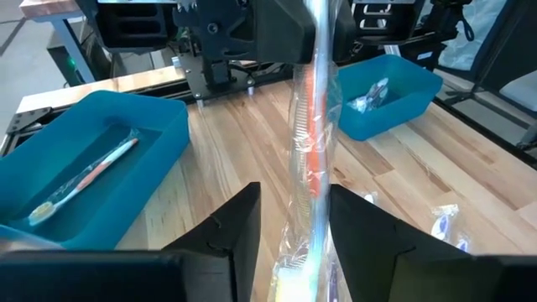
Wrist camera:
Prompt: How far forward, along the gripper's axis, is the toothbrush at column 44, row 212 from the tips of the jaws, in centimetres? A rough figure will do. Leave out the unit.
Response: 20

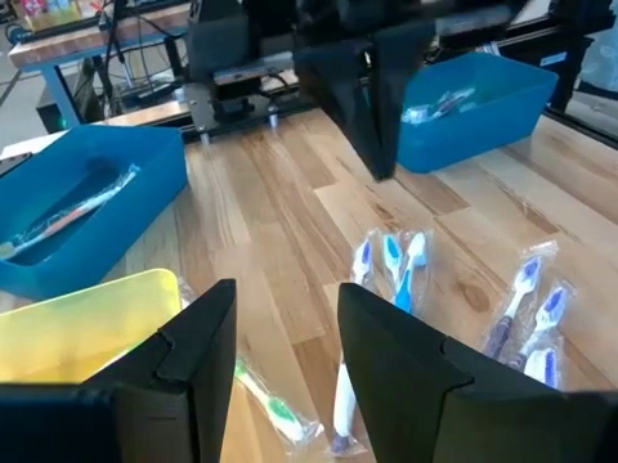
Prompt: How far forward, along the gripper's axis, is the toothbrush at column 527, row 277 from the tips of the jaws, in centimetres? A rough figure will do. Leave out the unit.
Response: 20

